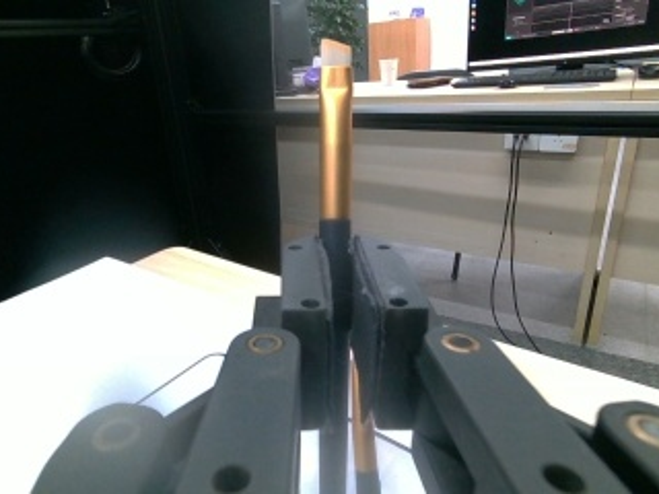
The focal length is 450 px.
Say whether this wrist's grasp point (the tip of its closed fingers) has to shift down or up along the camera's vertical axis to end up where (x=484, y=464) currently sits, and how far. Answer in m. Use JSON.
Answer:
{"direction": "down", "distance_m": 0.018}

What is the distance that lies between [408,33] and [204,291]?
3.65 m

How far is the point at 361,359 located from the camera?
85mm

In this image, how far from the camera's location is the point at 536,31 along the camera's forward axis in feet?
4.79

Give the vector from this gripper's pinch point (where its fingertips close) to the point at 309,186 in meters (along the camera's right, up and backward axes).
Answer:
(-0.078, 0.239, -1.606)

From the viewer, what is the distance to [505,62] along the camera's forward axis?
154.1 cm

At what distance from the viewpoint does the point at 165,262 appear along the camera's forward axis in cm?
57.1

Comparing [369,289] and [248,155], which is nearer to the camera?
[369,289]

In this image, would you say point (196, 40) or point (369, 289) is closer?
point (369, 289)

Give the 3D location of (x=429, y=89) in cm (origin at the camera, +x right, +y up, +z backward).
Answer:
(32.5, 51.8, -149.6)

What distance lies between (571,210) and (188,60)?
1.18 metres

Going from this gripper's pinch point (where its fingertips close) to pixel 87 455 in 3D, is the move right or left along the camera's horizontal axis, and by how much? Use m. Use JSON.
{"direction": "left", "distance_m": 0.027}

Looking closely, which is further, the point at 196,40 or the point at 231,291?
the point at 196,40

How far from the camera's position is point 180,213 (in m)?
1.54

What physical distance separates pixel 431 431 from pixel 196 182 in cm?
149.5

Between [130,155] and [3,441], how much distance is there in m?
1.33

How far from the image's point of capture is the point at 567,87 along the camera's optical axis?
3.906ft

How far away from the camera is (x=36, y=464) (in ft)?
0.86

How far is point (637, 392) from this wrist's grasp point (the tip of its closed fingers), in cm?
31.0

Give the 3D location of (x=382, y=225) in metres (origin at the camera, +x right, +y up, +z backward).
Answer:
(0.182, 0.076, -1.603)

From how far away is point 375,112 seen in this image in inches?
41.48

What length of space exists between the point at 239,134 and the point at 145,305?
0.98 meters

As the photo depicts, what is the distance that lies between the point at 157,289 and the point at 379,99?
112.0 cm

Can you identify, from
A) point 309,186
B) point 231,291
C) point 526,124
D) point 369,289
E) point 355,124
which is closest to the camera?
point 369,289

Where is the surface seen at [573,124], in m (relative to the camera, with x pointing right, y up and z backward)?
(0.442, 0.223, -0.845)

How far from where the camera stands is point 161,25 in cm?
129.0

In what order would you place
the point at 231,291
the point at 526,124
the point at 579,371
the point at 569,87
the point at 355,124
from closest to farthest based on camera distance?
the point at 579,371, the point at 231,291, the point at 526,124, the point at 355,124, the point at 569,87
